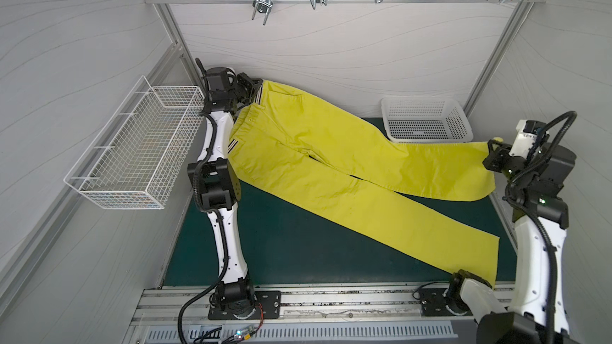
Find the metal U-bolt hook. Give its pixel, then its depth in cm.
(263, 3), 80.2 cm
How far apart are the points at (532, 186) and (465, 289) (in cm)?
31.0
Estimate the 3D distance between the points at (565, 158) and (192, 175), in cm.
77.2
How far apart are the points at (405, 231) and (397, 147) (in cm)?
32.5
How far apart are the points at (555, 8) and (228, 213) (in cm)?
110.5
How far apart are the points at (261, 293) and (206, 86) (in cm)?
63.5
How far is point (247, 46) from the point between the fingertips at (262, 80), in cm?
15.7
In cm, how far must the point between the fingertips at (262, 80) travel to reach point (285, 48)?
15.8
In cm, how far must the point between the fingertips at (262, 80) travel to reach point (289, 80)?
17.6
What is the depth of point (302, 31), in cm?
93.7
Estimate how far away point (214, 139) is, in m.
0.658
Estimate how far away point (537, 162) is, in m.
0.526
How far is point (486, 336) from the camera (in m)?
0.442
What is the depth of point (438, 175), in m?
0.860
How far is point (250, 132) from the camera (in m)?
1.048
